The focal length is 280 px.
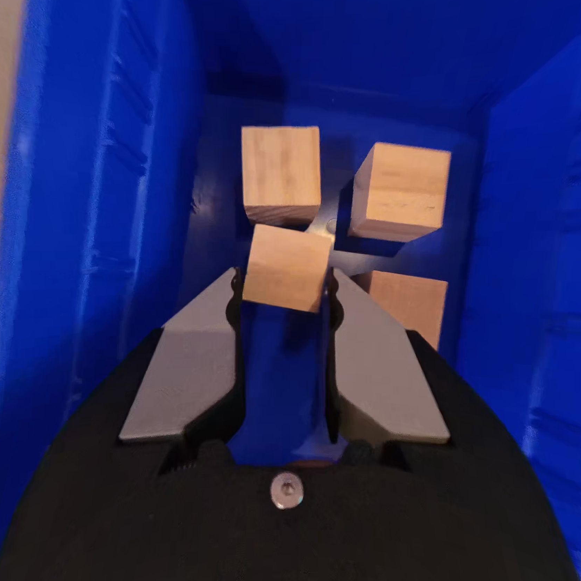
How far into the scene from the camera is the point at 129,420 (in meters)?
0.06

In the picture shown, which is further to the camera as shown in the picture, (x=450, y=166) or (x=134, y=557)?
(x=450, y=166)

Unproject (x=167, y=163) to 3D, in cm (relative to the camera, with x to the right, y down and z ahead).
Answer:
(-6.3, -6.5, 14.4)

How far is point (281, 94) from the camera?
0.595ft

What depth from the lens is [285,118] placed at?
18.1cm

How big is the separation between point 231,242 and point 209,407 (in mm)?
128

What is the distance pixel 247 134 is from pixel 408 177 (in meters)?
0.08

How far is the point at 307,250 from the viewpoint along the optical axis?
140mm

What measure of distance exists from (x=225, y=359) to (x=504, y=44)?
0.20 m

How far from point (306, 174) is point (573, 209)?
122 mm

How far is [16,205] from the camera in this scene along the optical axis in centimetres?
7.6

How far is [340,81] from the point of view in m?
0.18

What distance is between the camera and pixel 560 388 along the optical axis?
125 millimetres

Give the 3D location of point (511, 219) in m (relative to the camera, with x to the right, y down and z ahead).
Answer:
(0.123, -0.040, 0.160)

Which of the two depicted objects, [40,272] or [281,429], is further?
[281,429]

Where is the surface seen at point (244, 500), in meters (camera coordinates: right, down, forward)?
(-0.008, 0.036, 0.047)

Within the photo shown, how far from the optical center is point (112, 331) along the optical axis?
0.12 meters

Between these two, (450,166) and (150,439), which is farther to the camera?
(450,166)

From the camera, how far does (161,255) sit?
0.485ft

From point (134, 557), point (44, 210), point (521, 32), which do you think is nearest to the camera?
point (134, 557)

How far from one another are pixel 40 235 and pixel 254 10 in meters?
0.14

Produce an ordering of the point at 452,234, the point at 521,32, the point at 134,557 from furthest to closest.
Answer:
the point at 452,234 → the point at 521,32 → the point at 134,557

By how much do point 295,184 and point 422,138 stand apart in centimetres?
10.5
